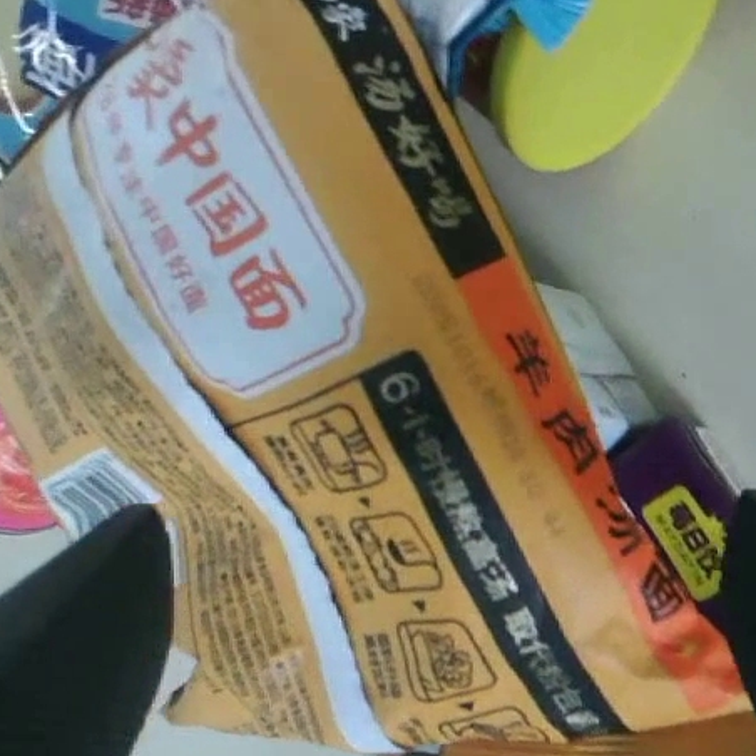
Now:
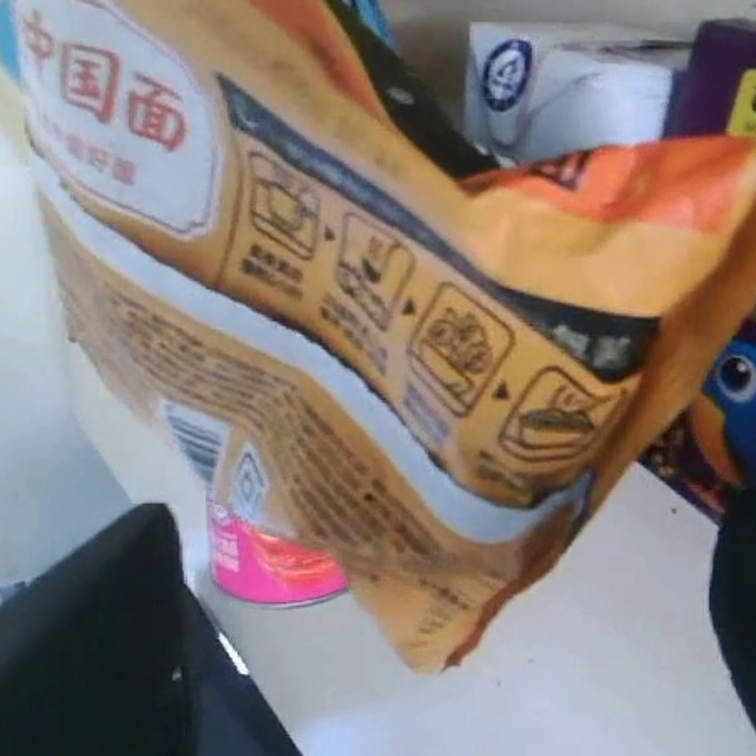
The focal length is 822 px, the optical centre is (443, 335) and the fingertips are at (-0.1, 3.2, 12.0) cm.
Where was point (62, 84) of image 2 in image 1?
[197, 194]
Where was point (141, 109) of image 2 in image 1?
[253, 275]
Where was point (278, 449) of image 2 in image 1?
[207, 562]
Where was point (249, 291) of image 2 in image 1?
[259, 457]
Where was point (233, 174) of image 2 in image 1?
[299, 394]
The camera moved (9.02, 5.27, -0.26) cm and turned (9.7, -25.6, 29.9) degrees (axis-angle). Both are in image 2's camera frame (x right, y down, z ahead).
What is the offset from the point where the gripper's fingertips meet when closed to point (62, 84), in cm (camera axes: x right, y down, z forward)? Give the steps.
Same point in image 1: (197, 194)
Lens distortion: small
Without the rotation = (197, 194) rotated by (-9.7, 25.6, -29.9) degrees = (557, 375)
Parallax in x = 557 - 62 = 495 px
Pixels from centre = 557 - 443 = 114 px
Depth = (focal length * move right - pixels from centre * move ahead) / parallax = (822 * 9.02 - 114 * (-0.26)) / 495 = (7414.44 - (-29.64)) / 495 = 7444.08 / 495 = 15.0 cm
Right of the camera = (x - centre x) * depth / focal length = (62 - 443) * 15.0 / 822 = -7.0 cm
Down from the camera = (y - centre y) * depth / focal length = (84 - 335) * 15.0 / 822 = -4.6 cm
From the fingertips = (right, down, depth) - fingertips = (-7.0, -4.6, 15.0) - (-0.1, 3.2, 12.0) = (-6.9, -7.8, 3.0) cm
Between the fingers? no
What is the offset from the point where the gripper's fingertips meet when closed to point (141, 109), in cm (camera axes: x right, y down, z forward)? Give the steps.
Same point in image 1: (253, 275)
Lens distortion: small
Without the rotation = (253, 275) rotated by (-9.7, 25.6, -29.9) degrees = (643, 418)
Parallax in x = 643 - 141 = 502 px
Pixels from centre = 643 - 443 = 200 px
Depth = (focal length * move right - pixels from centre * move ahead) / parallax = (822 * 9.02 - 200 * (-0.26)) / 502 = (7414.44 - (-52)) / 502 = 7466.44 / 502 = 14.9 cm
Right of the camera = (x - centre x) * depth / focal length = (141 - 443) * 14.9 / 822 = -5.5 cm
Down from the camera = (y - centre y) * depth / focal length = (109 - 335) * 14.9 / 822 = -4.1 cm
From the fingertips = (right, down, depth) - fingertips = (-5.5, -4.1, 14.9) - (-0.1, 3.2, 12.0) = (-5.4, -7.3, 2.9) cm
Between the fingers? no
